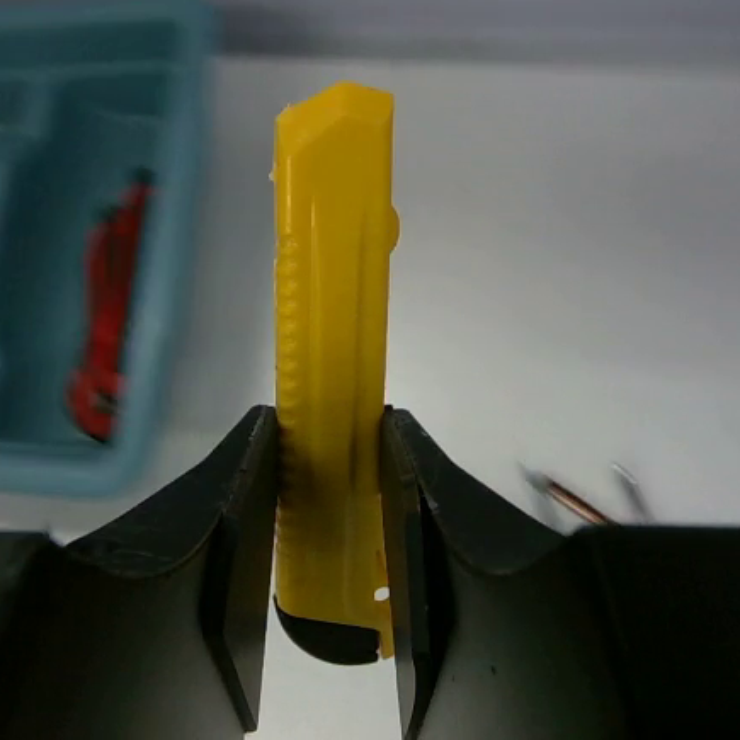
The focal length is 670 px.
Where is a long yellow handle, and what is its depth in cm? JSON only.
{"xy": [337, 225], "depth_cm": 12.5}
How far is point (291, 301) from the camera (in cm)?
12.8
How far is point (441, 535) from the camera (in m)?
0.077
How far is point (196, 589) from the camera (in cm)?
6.2
